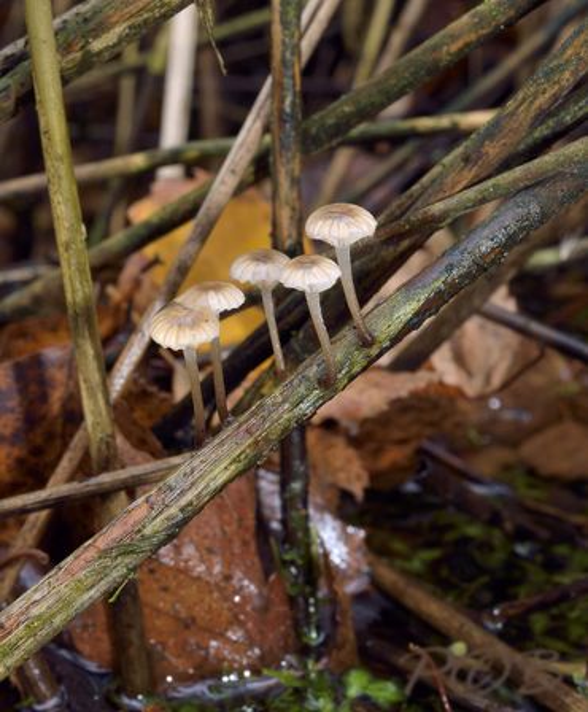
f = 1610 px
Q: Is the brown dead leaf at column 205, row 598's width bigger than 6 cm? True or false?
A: False
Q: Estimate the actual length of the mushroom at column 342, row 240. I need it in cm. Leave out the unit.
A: 1.9
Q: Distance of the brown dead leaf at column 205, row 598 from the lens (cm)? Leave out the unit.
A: 26.2
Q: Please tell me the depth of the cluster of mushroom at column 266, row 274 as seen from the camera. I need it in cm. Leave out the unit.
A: 21.3
